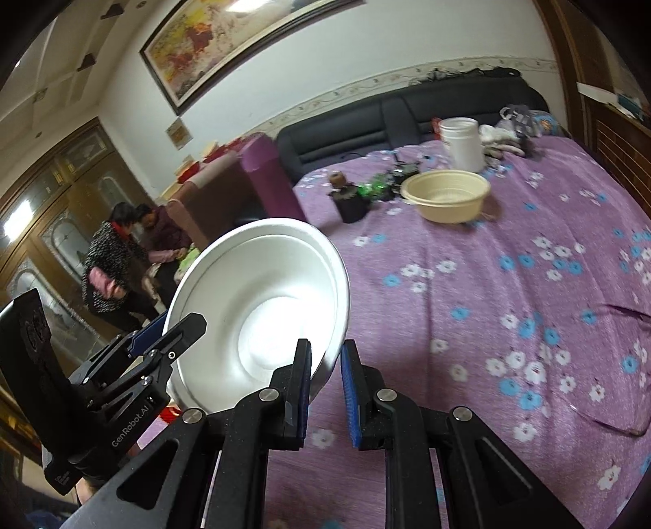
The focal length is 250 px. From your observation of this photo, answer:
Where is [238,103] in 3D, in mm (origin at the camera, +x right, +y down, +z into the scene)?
(-684, -1463, 1601)

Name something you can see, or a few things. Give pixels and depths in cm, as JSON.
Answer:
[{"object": "purple flowery tabletop", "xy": [529, 285], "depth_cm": 21.8}]

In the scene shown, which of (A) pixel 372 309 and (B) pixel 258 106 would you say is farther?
(B) pixel 258 106

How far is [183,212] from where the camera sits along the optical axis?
1.240 metres

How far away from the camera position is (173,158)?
221.0cm

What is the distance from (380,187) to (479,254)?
0.260m

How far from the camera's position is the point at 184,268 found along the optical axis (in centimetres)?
181.8

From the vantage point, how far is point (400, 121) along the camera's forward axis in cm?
118.3

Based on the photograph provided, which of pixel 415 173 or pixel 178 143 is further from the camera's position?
pixel 178 143

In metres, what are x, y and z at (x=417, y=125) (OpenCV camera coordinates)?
(0.554, -0.888, 1.157)

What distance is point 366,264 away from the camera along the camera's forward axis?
37.6 cm

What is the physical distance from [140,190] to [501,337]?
3.725m

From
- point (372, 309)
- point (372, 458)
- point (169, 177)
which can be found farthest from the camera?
point (169, 177)

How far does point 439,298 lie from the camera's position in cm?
27.8

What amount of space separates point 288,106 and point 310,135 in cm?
39.4

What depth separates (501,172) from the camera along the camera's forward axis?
37.8 cm

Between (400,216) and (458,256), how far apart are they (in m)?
0.150

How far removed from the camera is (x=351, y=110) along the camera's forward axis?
130.6cm
